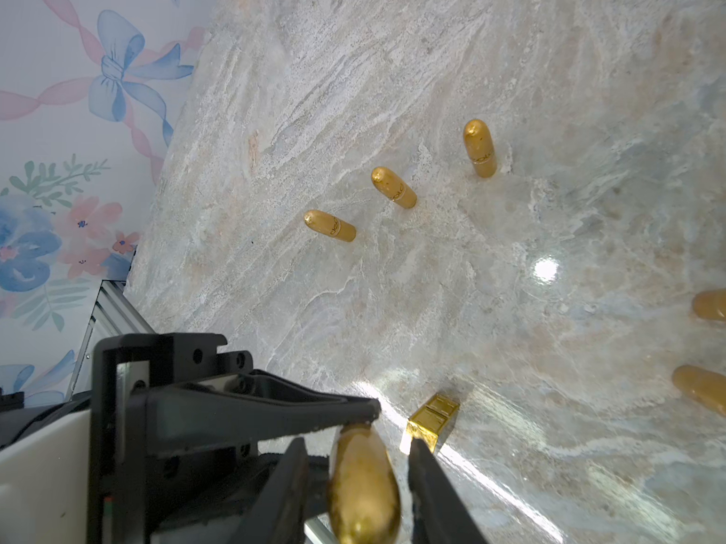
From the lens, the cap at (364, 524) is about eight centimetres away.
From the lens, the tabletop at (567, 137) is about twenty-six centimetres away.
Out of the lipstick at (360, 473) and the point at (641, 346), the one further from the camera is the point at (641, 346).
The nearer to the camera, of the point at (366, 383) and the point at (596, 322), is the point at (596, 322).
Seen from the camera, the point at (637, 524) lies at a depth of twenty-two centimetres.
